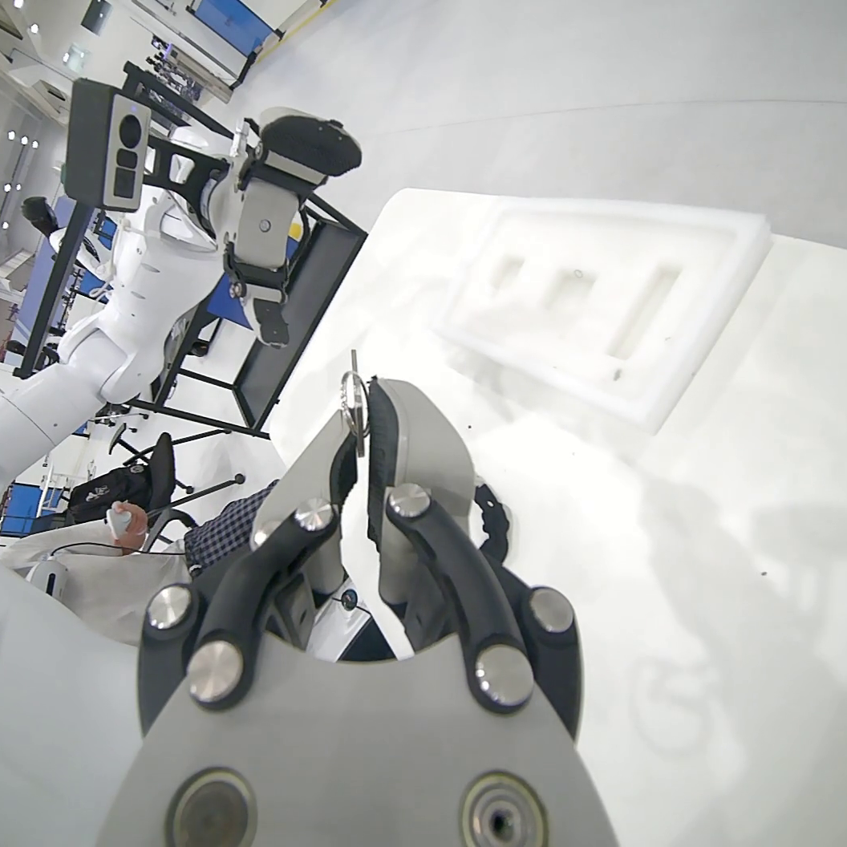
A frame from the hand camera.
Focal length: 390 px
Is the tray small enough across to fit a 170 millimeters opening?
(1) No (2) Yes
1
